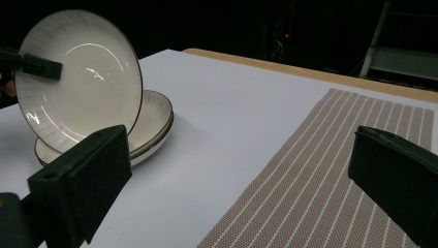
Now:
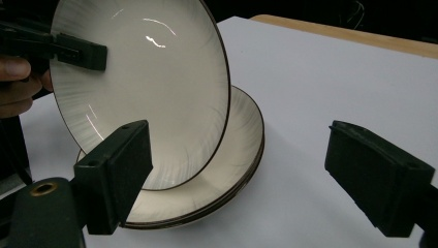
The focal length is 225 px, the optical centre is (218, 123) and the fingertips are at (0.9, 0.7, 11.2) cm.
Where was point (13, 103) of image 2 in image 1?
out of view
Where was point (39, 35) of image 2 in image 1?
[11, 54]
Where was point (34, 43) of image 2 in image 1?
[6, 60]
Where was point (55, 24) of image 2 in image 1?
[22, 48]
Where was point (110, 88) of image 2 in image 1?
[62, 93]
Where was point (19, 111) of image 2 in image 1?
out of view
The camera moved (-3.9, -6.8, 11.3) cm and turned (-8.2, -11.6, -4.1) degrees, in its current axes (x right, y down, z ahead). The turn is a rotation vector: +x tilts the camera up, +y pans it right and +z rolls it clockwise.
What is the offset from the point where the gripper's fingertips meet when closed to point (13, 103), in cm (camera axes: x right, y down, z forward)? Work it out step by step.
Same point in image 1: out of view, so can't triangulate
Depth ≈ 23.6 cm
Right of the camera ≈ -21.7 cm
Down from the camera ≈ -2.1 cm
Offset = (right, down, depth) − fingertips = (-21.7, -2.1, 23.6) − (0.9, 0.7, 11.2) = (-22.6, -2.8, 12.4) cm
Between the fingers? no
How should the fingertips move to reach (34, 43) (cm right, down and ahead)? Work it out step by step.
Same point in image 1: (6, 60)
Lens distortion: small
Without the rotation = (6, 60) rotated by (8.2, 11.6, 4.1) degrees = (76, 24)
Shift in x = 76 − 34 = 42 px
Pixels from centre = 76 − 218 = -142 px
Depth = (focal length × move right − pixels from centre × move ahead) / shift = (225 × (-3.9) − (-142) × 11.3) / 42 = (-877.5 − (-1604.6)) / 42 = 727.1 / 42 = 17.3 cm
Right of the camera ≈ -14.3 cm
Down from the camera ≈ -6.2 cm
Offset = (right, down, depth) − fingertips = (-14.3, -6.2, 17.3) − (0.9, 0.7, 11.2) = (-15.2, -6.9, 6.1) cm
Between the fingers? no
